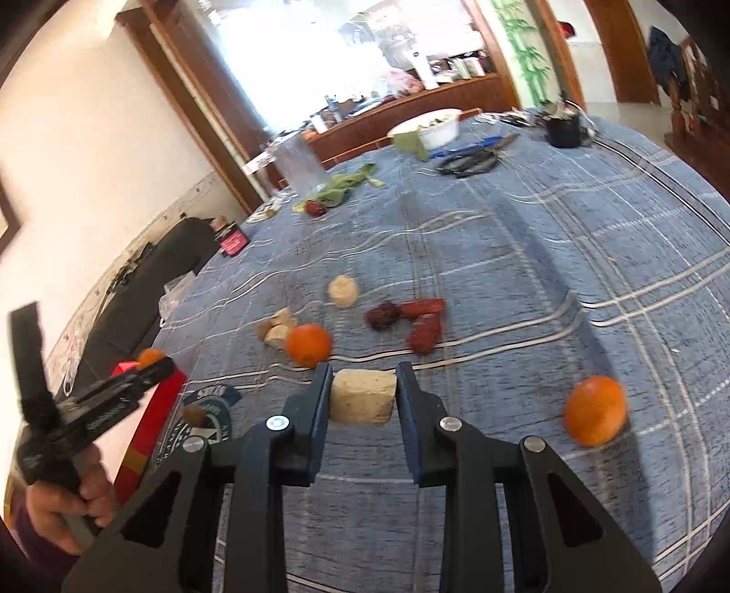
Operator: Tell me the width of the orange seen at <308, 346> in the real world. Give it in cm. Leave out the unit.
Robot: 3.4
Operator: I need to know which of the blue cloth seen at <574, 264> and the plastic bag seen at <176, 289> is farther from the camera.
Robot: plastic bag
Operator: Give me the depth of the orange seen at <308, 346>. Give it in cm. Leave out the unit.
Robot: 19.7
